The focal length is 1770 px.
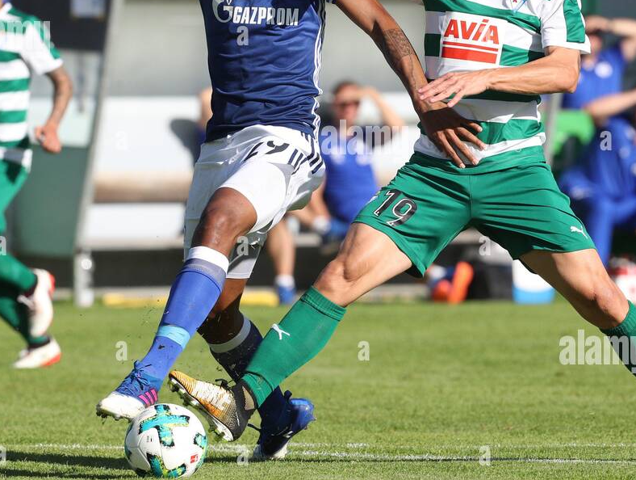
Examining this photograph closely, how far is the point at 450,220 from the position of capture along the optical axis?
6928 millimetres

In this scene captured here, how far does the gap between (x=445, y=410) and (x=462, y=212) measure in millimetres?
2318

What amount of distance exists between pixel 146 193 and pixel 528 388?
6.98 m

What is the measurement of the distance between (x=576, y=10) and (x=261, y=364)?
1901 mm

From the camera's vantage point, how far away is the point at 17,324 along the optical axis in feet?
37.0

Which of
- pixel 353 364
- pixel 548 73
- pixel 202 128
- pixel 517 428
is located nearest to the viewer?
pixel 548 73

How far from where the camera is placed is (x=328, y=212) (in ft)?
53.6

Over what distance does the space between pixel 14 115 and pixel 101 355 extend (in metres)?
1.68

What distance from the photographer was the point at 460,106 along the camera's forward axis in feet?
23.1

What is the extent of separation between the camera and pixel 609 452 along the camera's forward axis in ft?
24.3

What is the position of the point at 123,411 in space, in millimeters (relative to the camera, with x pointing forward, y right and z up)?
(6169, -676, -594)

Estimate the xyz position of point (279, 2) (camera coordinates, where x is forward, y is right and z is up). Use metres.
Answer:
(7.12, -0.16, 0.96)

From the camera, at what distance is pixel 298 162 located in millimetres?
7143

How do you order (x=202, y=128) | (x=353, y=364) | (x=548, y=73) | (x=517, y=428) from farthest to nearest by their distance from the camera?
(x=202, y=128), (x=353, y=364), (x=517, y=428), (x=548, y=73)

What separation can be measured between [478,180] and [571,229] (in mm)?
413

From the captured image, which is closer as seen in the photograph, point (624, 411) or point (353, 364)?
point (624, 411)

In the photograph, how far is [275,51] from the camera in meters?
7.14

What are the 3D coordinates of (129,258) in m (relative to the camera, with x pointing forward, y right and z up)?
(16.83, -1.79, -0.18)

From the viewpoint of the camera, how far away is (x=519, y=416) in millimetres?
8777

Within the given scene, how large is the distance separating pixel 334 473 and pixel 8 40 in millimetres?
5604

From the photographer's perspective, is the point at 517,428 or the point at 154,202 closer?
the point at 517,428

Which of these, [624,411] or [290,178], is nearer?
[290,178]

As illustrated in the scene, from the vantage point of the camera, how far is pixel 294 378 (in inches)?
414
